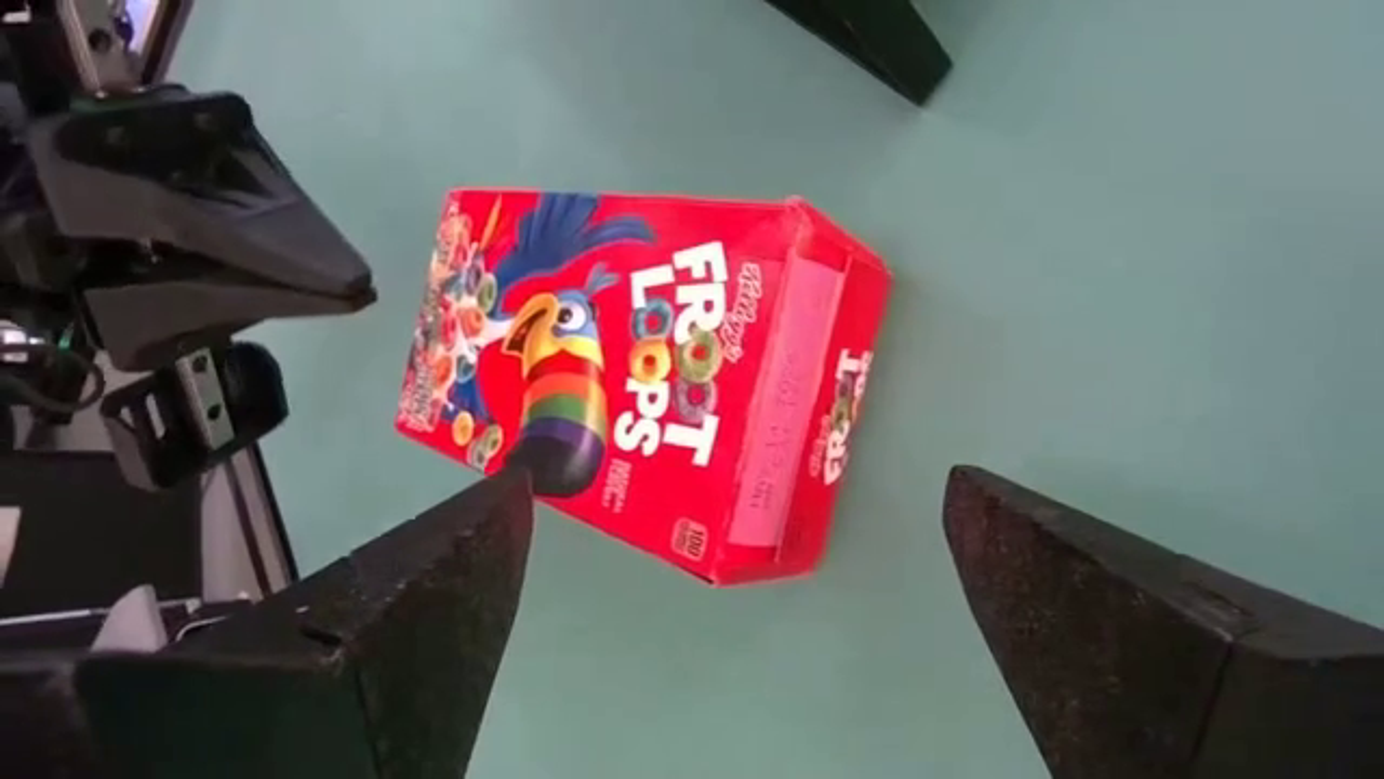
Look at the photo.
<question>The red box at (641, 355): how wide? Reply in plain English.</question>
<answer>To grasp the red box at (641, 355), the gripper must open about 2.9 inches.</answer>
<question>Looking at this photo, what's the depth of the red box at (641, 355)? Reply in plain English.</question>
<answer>The red box at (641, 355) is at a depth of 6.1 inches.</answer>
